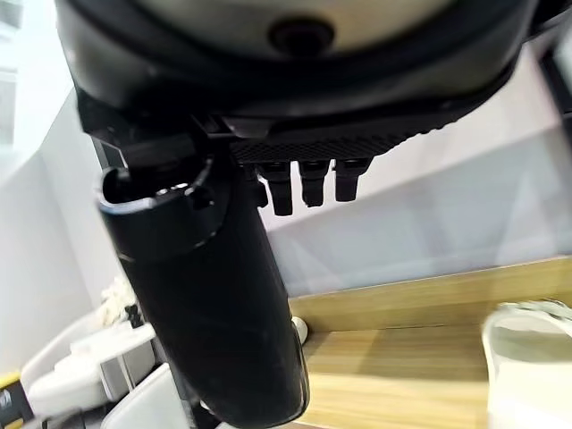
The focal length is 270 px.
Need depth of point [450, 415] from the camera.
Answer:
28.0 cm
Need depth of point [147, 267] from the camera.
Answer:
5.5 cm
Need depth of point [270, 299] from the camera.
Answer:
6.6 cm
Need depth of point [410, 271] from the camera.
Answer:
47.9 cm
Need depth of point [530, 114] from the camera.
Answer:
35.2 cm
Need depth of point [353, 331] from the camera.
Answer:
51.0 cm
